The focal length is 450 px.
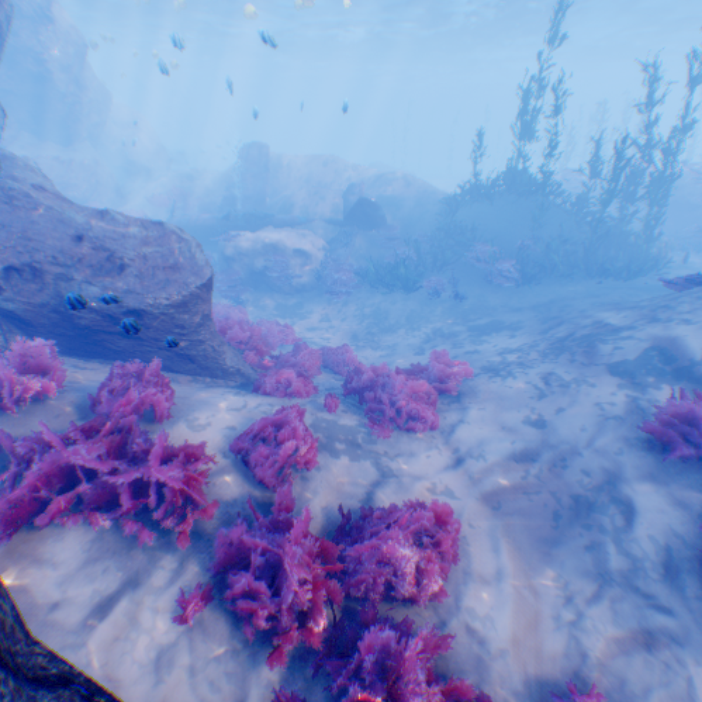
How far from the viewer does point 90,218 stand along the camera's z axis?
8.23m

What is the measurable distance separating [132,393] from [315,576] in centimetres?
313

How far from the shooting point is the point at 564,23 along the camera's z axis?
35790 mm

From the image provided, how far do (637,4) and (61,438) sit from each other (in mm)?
42290

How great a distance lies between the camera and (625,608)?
487cm

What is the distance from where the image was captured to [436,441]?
7.56 meters

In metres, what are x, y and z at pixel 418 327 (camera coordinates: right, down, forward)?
(2.18, -0.77, 14.44)

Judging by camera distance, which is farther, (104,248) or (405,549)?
(104,248)

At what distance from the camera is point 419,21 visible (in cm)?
3616

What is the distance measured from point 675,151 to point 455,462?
49.0 ft

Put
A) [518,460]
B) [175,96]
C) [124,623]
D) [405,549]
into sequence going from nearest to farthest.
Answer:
1. [124,623]
2. [405,549]
3. [518,460]
4. [175,96]

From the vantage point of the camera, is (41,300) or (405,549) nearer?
(405,549)

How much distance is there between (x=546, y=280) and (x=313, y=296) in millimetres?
8585

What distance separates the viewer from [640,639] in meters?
4.61

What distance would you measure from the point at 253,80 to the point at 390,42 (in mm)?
43821

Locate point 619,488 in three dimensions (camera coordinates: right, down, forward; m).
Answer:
(3.52, 1.80, 5.89)

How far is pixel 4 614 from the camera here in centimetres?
272

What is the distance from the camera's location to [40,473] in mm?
4491

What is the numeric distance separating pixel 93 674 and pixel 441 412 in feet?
20.3

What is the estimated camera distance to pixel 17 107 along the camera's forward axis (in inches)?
896

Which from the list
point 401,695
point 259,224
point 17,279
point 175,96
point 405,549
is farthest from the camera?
point 175,96

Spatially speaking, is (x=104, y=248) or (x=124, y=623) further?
(x=104, y=248)

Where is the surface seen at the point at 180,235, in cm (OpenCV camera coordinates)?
(-334, -227, 884)
